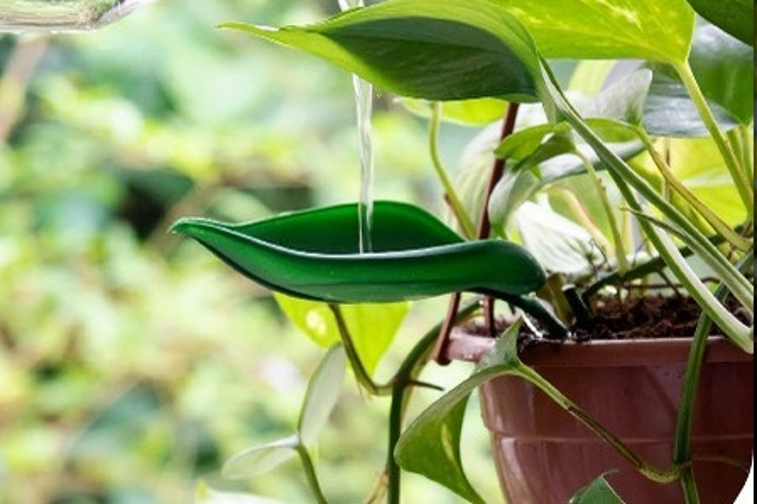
(1) What's the depth of the green leaf-shaped watering funnel in this frame?
Solution: 20.2 inches
(2) From end to end, how long is the plant stem at (664, 208)?
Solution: 3.4 inches
(3) Please tell me the depth of the plant stem at (664, 208) as seen from the camera.
Solution: 20.8 inches
(4) Q: distance between the plant stem at (664, 208) and the green leaf-shaped watering funnel at (375, 273)?
Solution: 3.0 inches
